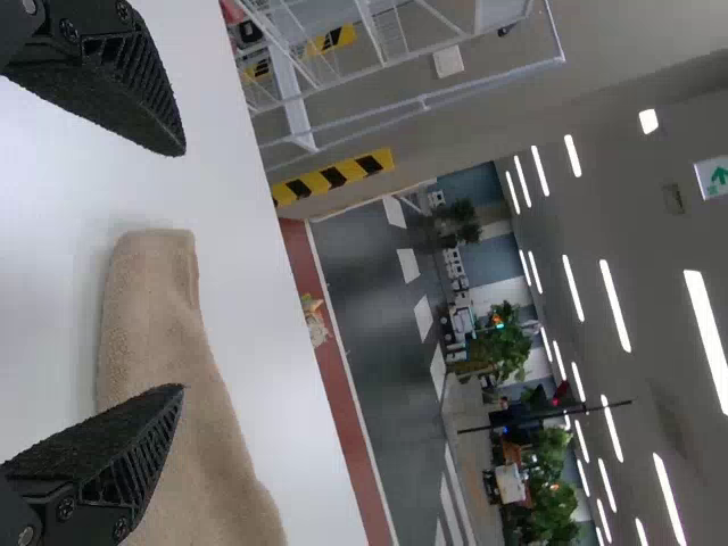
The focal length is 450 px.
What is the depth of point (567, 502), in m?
9.538
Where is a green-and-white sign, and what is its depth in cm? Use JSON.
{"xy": [711, 171], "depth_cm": 259.3}
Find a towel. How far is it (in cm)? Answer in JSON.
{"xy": [211, 501], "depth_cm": 30.8}
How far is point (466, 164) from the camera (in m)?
2.643
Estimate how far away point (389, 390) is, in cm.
414.5
